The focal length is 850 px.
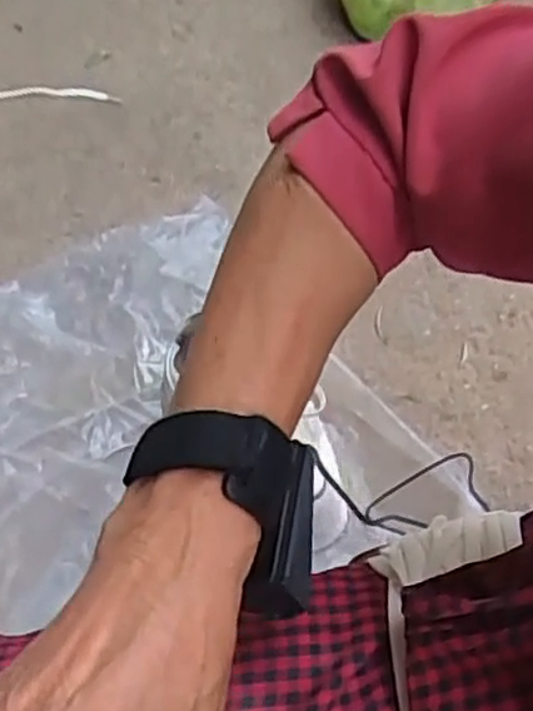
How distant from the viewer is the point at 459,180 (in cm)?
31.8

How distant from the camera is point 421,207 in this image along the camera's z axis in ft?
1.097

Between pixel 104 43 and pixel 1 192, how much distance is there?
0.258 m

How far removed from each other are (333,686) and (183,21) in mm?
1016

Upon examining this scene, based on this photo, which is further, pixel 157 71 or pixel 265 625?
pixel 157 71

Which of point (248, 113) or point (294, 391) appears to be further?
point (248, 113)

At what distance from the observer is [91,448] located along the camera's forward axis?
85.7 centimetres

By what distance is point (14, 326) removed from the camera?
930 mm

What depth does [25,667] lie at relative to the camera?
266 millimetres

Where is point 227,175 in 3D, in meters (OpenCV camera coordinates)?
(-0.045, -0.210, 1.043)

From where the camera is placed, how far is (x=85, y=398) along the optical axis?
890 millimetres

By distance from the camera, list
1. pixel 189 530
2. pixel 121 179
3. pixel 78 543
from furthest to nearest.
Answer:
pixel 121 179
pixel 78 543
pixel 189 530

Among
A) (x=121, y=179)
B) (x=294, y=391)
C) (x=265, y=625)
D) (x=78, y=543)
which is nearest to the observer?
(x=294, y=391)

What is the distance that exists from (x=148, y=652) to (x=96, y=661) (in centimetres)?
1.5

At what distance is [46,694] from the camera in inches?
9.79

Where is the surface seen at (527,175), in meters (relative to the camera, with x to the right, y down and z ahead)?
(0.092, -0.063, 0.301)

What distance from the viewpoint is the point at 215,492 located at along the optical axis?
289mm

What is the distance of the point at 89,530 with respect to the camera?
791 millimetres

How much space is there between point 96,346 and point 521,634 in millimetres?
690

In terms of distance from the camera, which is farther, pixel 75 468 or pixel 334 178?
pixel 75 468

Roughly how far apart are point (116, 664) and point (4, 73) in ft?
3.360

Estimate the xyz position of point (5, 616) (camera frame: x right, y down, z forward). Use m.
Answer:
(-0.240, 0.241, 0.782)

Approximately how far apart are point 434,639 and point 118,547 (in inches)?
5.32
